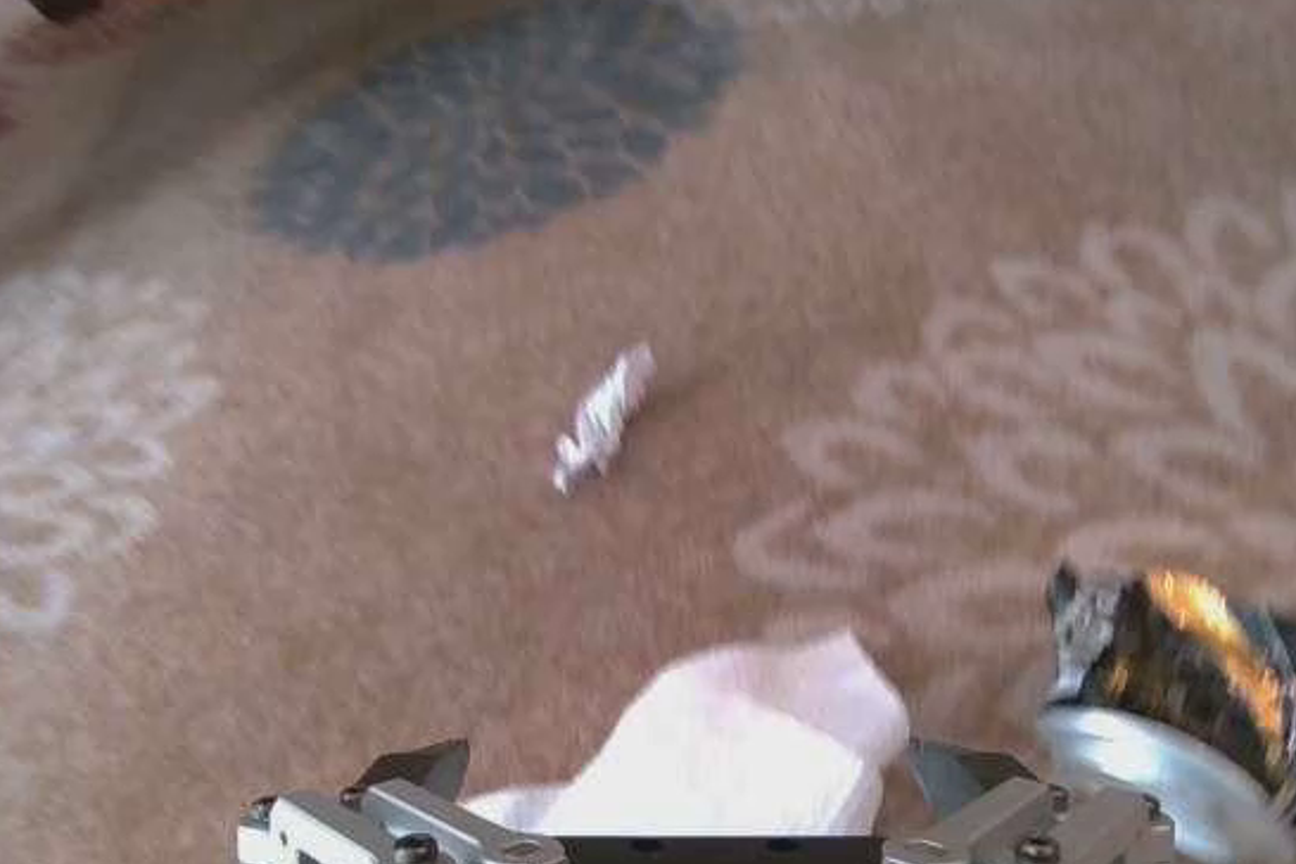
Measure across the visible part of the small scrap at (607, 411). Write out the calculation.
Physical span ~ 7.8 cm
Edges: (560, 490), (647, 345)
Apparent span = sqrt((647 - 560)**2 + (490 - 345)**2) = 169 px
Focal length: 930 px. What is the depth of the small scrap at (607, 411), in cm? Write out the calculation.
Distance from the camera = focal length * physical span / apparent span = 930 * 7.8 / 169 = 42.9 cm
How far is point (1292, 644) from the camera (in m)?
0.27
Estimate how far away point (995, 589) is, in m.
0.33
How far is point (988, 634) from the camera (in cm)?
31.5
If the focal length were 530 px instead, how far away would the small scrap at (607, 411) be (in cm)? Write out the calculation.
Distance from the camera = focal length * physical span / apparent span = 530 * 7.8 / 169 = 24.5 cm
